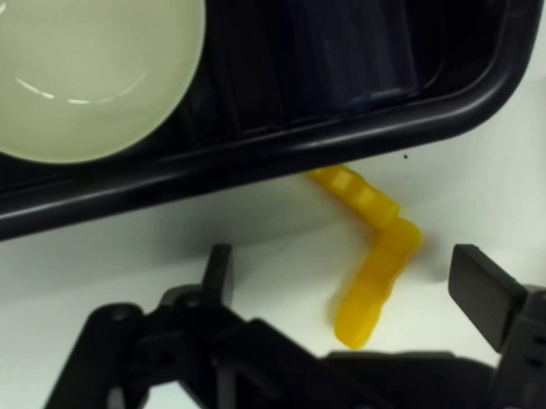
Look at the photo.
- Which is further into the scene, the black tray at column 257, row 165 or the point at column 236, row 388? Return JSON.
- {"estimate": "black tray at column 257, row 165"}
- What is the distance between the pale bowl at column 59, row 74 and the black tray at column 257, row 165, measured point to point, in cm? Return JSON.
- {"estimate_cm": 7.6}
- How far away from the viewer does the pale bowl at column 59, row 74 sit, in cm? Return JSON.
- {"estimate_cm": 13.9}
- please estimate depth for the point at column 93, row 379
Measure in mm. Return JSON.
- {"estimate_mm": 85}
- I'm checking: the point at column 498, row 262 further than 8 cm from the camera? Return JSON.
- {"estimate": true}
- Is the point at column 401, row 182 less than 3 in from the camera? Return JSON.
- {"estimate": false}
